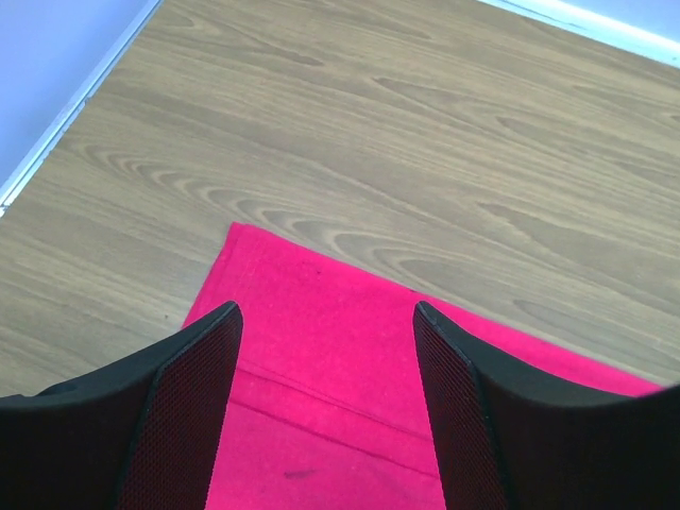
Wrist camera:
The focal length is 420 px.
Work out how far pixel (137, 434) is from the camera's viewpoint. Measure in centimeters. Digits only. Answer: 7.6
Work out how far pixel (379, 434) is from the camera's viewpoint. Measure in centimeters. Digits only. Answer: 29.2
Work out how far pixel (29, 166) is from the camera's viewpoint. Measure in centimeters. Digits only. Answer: 35.5
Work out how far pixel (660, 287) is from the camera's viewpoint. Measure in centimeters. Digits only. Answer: 34.2
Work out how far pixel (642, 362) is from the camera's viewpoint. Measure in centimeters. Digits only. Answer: 32.1
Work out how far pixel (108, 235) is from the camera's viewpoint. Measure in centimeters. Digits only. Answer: 33.2
